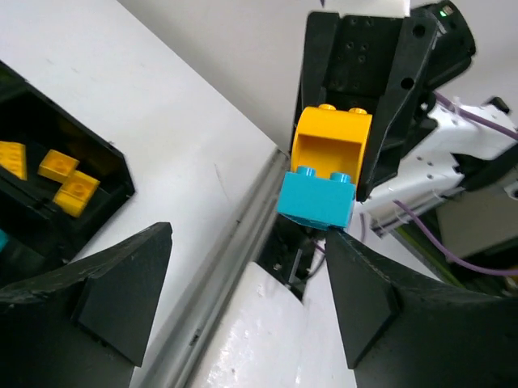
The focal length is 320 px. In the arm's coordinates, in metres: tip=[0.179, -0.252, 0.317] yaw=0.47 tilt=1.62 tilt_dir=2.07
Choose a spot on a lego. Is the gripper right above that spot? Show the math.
Lego: pixel (57, 167)
Spot straight below the gripper: (90, 370)
Offset right in the picture ~ -0.123 m
Offset up in the picture ~ 0.211 m
Picture right, in the arm's axes = (cos(yaw), sin(yaw)) = (cos(0.47), sin(0.47)) = (0.892, 0.453)
Picture up, in the arm's axes = (-sin(yaw), cos(yaw)) = (-0.453, 0.892)
Move = offset right * picture right + offset up * picture up = -0.123 * (0.892, 0.453) + 0.211 * (-0.453, 0.892) = (-0.205, 0.132) m
Target = tip + move = (0.179, -0.252) + (-0.205, 0.132) = (-0.026, -0.120) m
Distance to move = sqrt((-0.205)**2 + 0.132**2) = 0.244 m
Lined up (within 0.02 m)? 0.244 >= 0.02, so no
